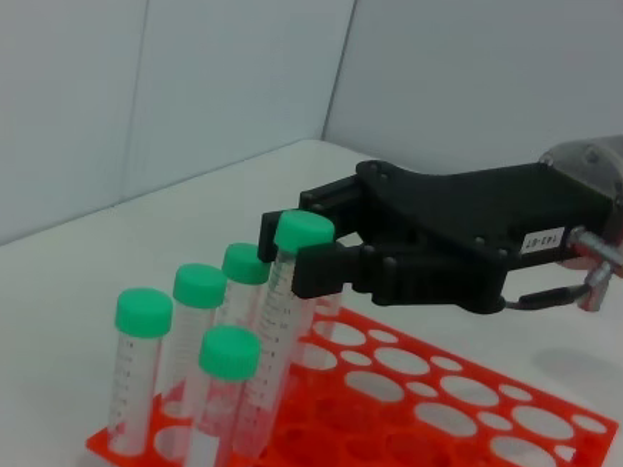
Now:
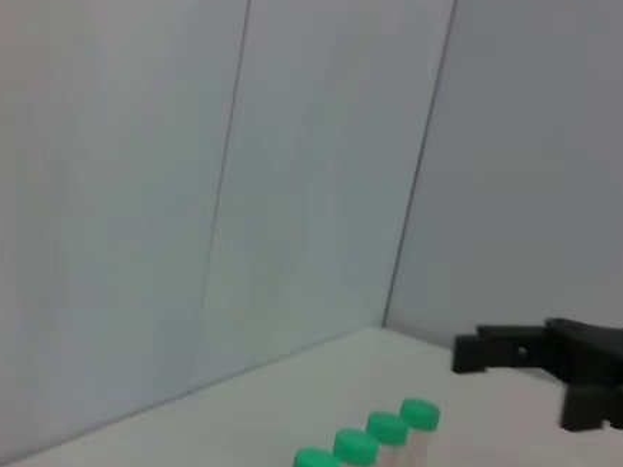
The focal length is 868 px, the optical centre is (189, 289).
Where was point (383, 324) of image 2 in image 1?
[322, 137]
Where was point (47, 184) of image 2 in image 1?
out of view
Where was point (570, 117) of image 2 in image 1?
out of view
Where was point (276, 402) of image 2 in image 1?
[208, 209]
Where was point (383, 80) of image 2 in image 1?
out of view
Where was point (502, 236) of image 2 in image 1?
[441, 37]
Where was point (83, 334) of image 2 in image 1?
[3, 136]
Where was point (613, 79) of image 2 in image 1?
out of view
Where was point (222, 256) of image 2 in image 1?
[151, 53]
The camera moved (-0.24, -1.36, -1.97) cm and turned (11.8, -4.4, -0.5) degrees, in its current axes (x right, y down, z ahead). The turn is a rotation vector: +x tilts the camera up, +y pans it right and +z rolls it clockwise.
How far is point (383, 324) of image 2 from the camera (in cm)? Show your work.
Match in image 1: (322, 137)
Lens distortion: small
Corrected for the turn = (322, 137) rotated by (-11.8, 4.4, 0.5) degrees = (389, 318)
Disparity in x = 389 - 383 = 6 px, too small to triangulate
Depth: about 105.2 cm
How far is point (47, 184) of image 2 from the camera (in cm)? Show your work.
Match in image 1: out of view, so can't triangulate
Depth: about 54.4 cm
